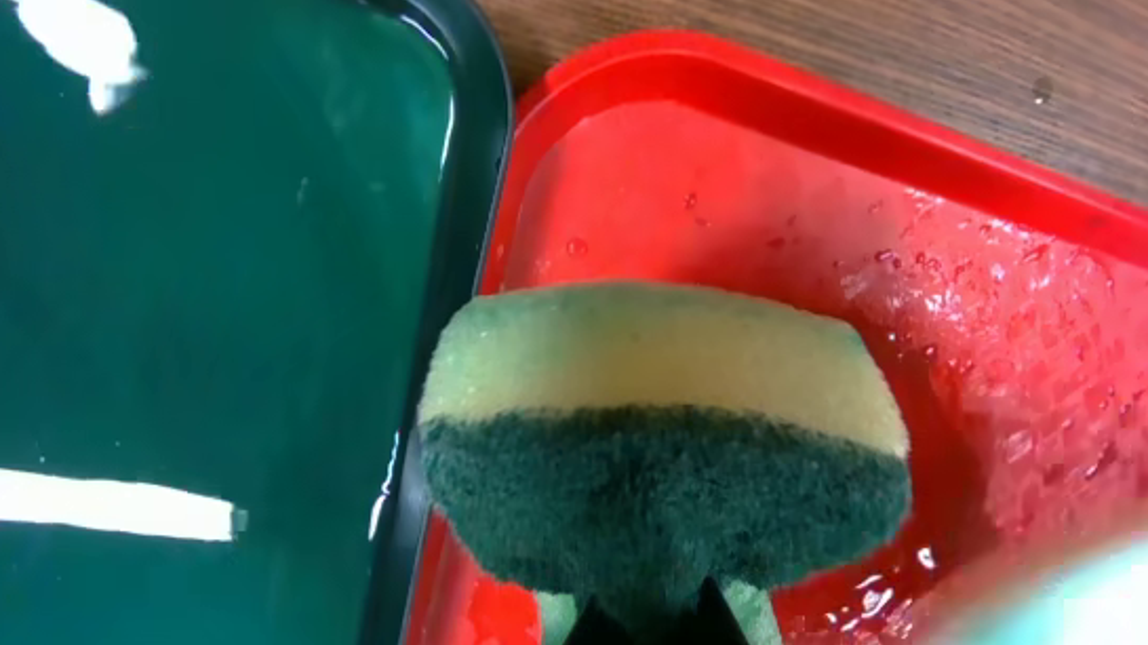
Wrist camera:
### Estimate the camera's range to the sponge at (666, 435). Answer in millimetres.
78 millimetres

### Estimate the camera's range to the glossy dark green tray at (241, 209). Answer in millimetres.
148 millimetres

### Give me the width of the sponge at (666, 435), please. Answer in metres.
0.040 metres

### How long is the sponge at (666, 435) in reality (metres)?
0.063 metres

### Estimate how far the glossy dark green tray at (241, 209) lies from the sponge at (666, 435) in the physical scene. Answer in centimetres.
12.3 centimetres

